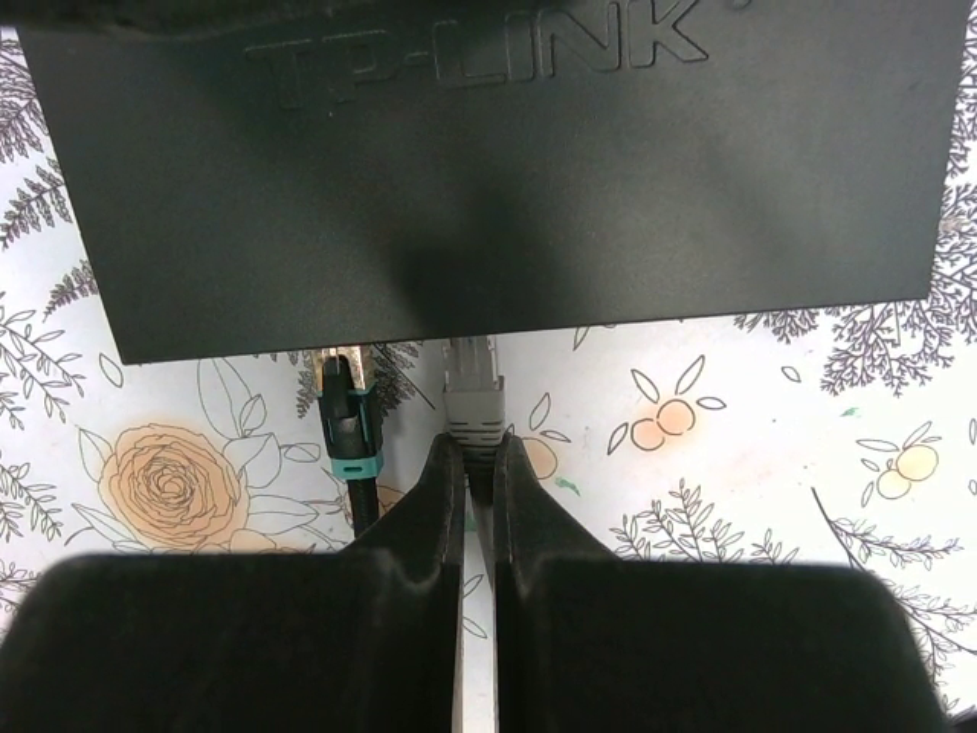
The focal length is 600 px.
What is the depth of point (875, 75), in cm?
9.6
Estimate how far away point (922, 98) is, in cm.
9.6
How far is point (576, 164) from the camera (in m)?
0.104
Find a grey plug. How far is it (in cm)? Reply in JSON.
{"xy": [475, 400], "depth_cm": 13.4}
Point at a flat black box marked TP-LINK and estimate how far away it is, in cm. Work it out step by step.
Location: (489, 170)
Edges: (67, 182), (944, 178)
Size in pixels = sqrt((944 - 67)^2 + (182 - 178)^2) = 877 px
Actual size: about 15.7 cm
Distance from the camera = focal length * actual size / size in pixels = 600 * 15.7 / 877 = 10.7 cm
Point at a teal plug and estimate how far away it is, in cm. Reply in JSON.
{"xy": [348, 426], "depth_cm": 13.6}
